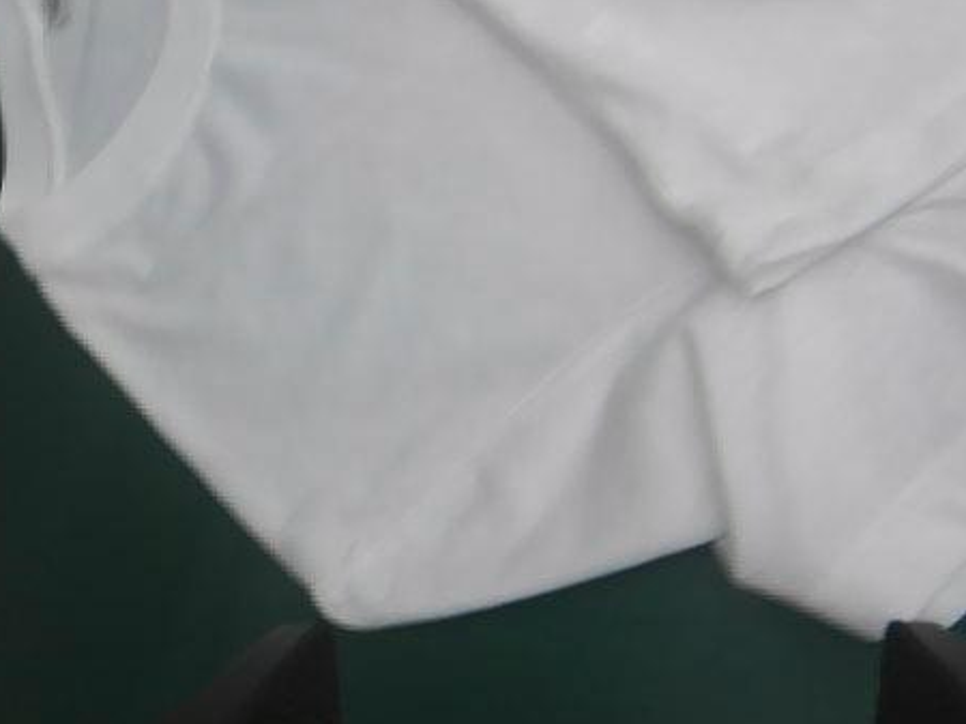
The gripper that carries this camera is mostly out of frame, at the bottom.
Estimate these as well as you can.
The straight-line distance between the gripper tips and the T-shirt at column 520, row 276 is 8.6 inches.
